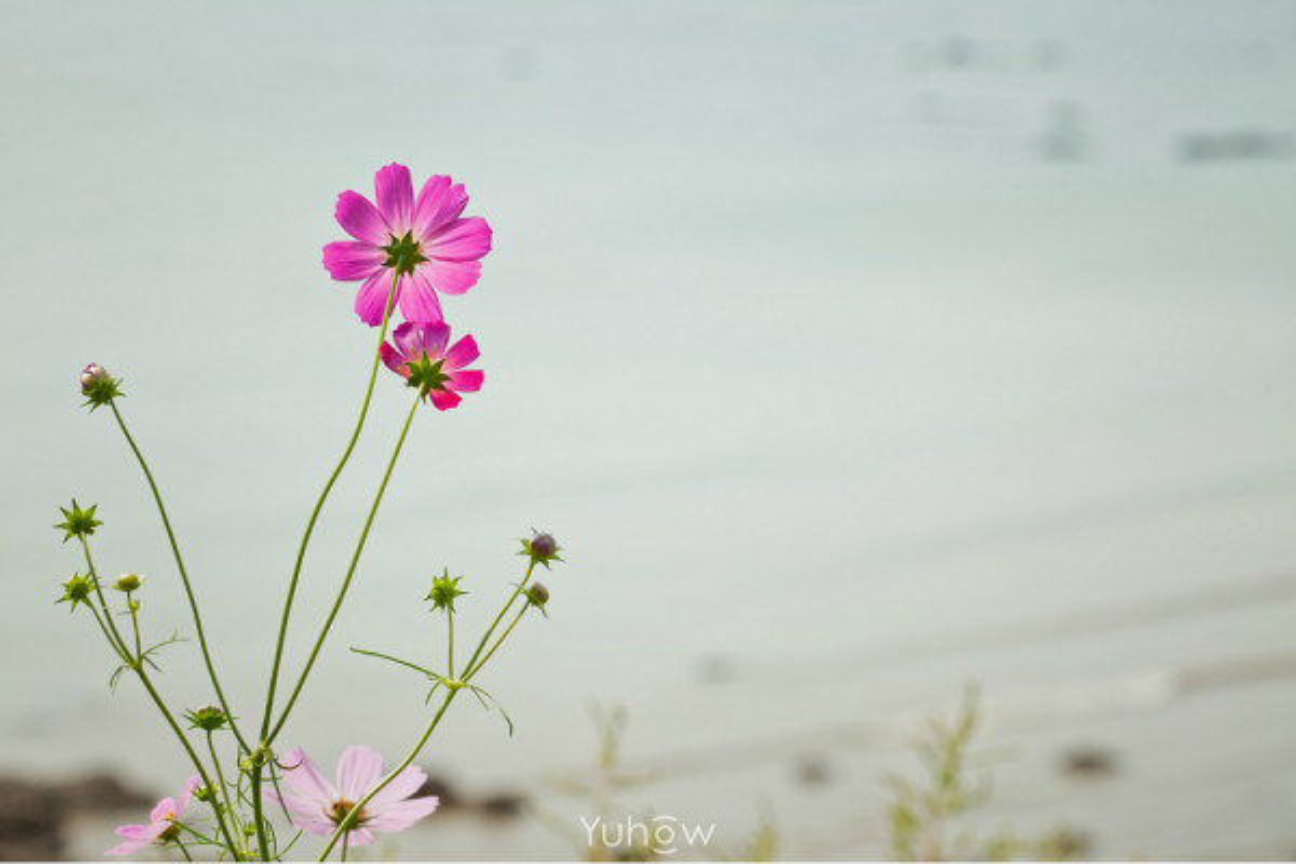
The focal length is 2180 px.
<question>Assess if the pink cosmos flower at pixel (348,791) is at a larger distance from the camera than the thin stem at pixel (318,510).
A: No
B: Yes</question>
<answer>B</answer>
<question>How far is the spot at pixel (426,249) from me, looking through this camera?
A: 237.5 cm
B: 94.1 cm
C: 149.5 cm
D: 377.2 cm</question>
<answer>B</answer>
<question>Tell me how far into the scene the spot at pixel (389,223) sits, measured from the camera.
A: 48.2 cm
B: 93.5 cm</question>
<answer>B</answer>
<question>Can you measure the spot at pixel (389,223) to the thin stem at pixel (318,510)?
A: 32.4 cm
B: 20.4 cm</question>
<answer>B</answer>
<question>Estimate how far the spot at pixel (426,249) lies from the pink cosmos flower at pixel (348,791) in the physical scene.
A: 23.5 cm
B: 38.0 cm
C: 14.5 cm
D: 9.0 cm</question>
<answer>A</answer>
